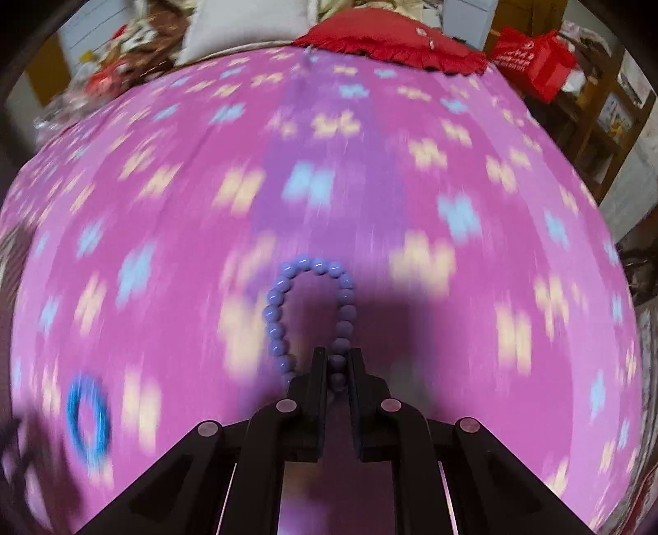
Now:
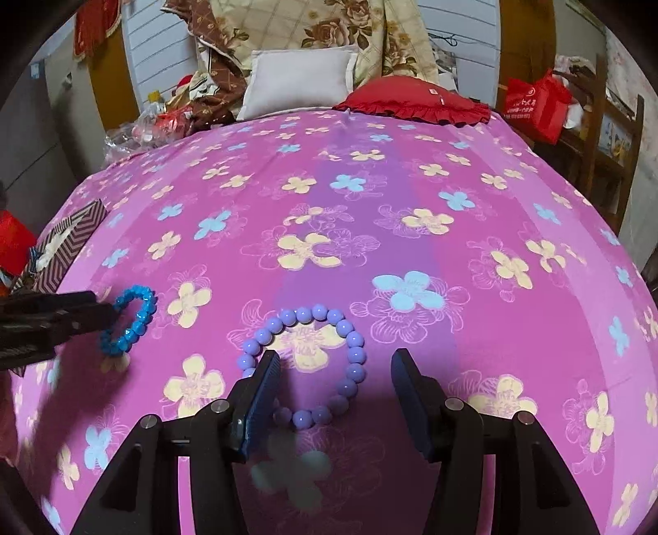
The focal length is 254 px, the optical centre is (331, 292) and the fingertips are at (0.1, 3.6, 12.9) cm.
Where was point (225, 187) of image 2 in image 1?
[147, 192]
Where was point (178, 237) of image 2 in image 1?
[103, 290]
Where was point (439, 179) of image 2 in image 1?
[435, 171]
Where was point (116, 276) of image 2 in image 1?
[54, 353]
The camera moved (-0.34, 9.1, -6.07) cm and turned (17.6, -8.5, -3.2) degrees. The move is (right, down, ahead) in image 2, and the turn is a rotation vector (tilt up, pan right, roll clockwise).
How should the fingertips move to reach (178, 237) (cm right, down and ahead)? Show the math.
Match in image 1: (103, 290)
Lens distortion: significant, but it mostly cancels in the depth
With the camera's turn undone = (103, 290) rotated by (-17.6, 8.5, 3.2) degrees = (155, 355)
Parallax in y = 355 − 237 = 118 px
Pixels from centre = 355 − 292 = 63 px
Depth = (focal length × move down − pixels from centre × move ahead) ÷ parallax = (254 × 9.1 − 63 × (-6.07)) ÷ 118 = (2311.4 − (-382.41)) ÷ 118 = 2693.81 ÷ 118 = 22.8 cm
Right of the camera ≈ -16.1 cm
Down from the camera ≈ -5.7 cm
Offset = (right, down, depth) − fingertips = (-16.1, -5.7, 22.8) − (0.1, 3.6, 12.9) = (-16.2, -9.3, 9.9) cm
If I closed now, would that point be between the fingertips? no
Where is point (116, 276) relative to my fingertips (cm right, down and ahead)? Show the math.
Match in image 1: (54, 353)
Lens distortion: too large to triangulate
Estimated depth ≈ 19.3 cm
Right of the camera ≈ -22.4 cm
Down from the camera ≈ -1.6 cm
Offset = (right, down, depth) − fingertips = (-22.4, -1.6, 19.3) − (0.1, 3.6, 12.9) = (-22.5, -5.2, 6.4) cm
If I closed now, would that point be between the fingertips? no
